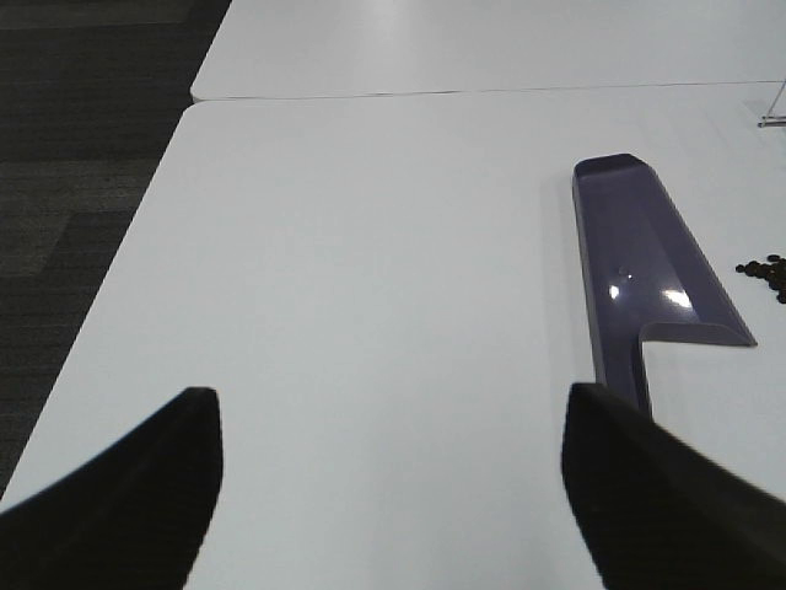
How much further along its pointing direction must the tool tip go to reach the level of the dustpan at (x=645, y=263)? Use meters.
0.333 meters.

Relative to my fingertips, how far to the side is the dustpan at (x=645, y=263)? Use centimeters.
Right: 20.0 centimeters.

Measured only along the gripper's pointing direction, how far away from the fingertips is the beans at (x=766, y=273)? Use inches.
12.9 inches.

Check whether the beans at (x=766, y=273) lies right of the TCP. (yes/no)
Yes.

